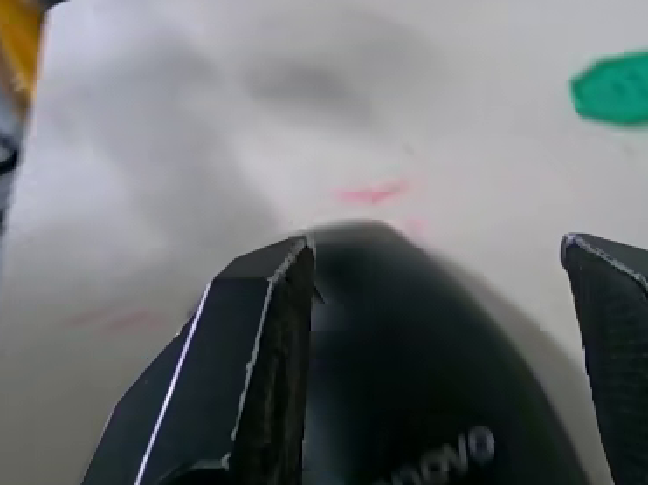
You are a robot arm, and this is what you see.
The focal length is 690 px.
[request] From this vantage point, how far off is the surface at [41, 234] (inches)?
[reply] 10.9 inches, roughly.
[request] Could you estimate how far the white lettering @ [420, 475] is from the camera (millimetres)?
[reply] Depth: 110 millimetres.
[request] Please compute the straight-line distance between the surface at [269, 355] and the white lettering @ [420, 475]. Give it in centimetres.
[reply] Estimated: 5.2 centimetres.
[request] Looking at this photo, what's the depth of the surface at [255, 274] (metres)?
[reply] 0.076 metres or so.
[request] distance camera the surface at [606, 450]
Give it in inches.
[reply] The depth is 3.4 inches.
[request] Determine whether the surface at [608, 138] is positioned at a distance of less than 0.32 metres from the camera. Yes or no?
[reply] Yes.
